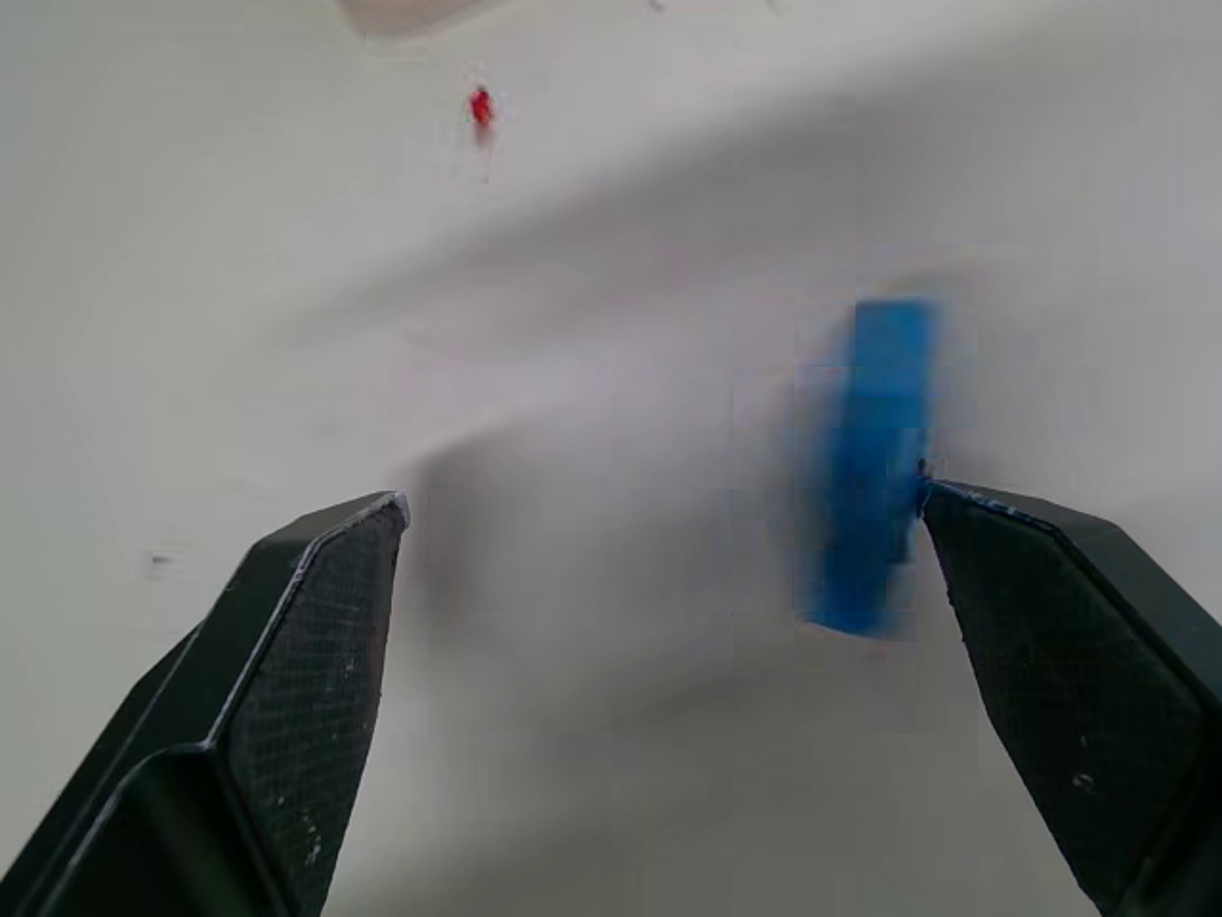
Estimate the camera's range to the block. Measure in mm.
105
What's the block's width? Measure in mm.
14
I'd like the real length of the block, please. Measure in mm.
49
